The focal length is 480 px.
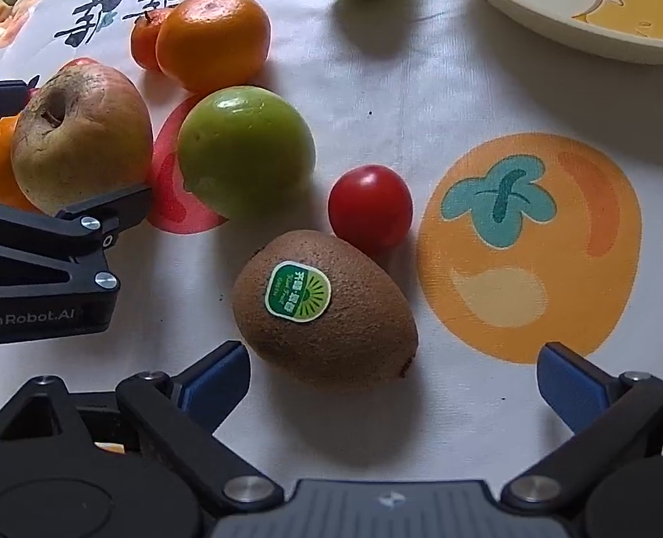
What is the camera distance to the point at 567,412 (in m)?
0.111

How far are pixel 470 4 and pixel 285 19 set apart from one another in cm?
10.4

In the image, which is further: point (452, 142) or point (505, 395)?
point (452, 142)

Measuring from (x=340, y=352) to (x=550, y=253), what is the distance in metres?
0.089

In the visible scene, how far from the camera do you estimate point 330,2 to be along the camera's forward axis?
0.247 metres

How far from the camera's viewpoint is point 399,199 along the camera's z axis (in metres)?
0.172

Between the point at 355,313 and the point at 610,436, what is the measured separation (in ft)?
0.300

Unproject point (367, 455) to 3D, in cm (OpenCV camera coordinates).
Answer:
(1.2, 6.7, 16.5)

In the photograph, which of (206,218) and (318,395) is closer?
(318,395)

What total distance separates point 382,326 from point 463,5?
0.181 metres

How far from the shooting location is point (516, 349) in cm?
16.4

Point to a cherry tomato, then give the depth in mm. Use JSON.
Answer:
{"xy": [371, 207], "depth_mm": 171}

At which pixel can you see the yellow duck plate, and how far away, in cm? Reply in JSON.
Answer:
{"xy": [612, 50], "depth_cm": 17.0}

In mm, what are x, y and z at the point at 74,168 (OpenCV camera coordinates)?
(-108, -39, 180)

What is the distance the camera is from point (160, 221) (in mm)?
222

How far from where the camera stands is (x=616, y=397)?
0.089 m

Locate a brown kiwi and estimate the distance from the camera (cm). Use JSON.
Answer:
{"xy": [325, 308], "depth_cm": 14.8}

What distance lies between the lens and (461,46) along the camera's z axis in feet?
0.703

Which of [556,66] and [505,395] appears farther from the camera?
[556,66]

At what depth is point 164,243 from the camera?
217 millimetres
